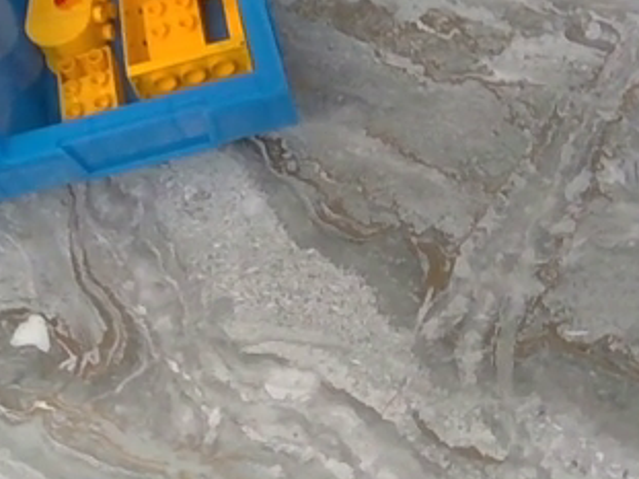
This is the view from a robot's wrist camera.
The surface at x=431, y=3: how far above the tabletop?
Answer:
roughly 0 mm
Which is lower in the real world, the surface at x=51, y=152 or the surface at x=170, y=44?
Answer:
the surface at x=170, y=44
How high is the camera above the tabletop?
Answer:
roughly 355 mm
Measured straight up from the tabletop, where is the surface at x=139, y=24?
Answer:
roughly 23 mm
